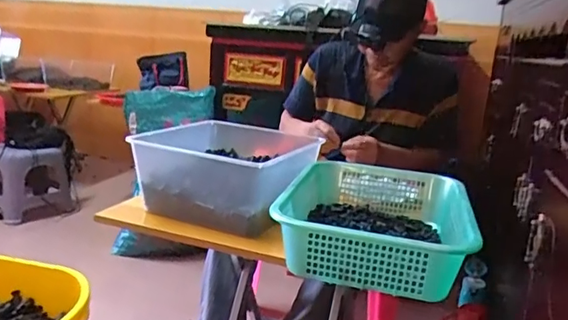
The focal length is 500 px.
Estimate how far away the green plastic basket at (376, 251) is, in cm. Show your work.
Edge pixels: (269, 207), (481, 247)
Physical span ≈ 36.6 cm
Span in the image = sqrt((481 - 269)^2 + (247 - 207)^2) = 216 px
Distance = focal length * physical span / span in the image = 500 * 36.6 / 216 = 84.7 cm
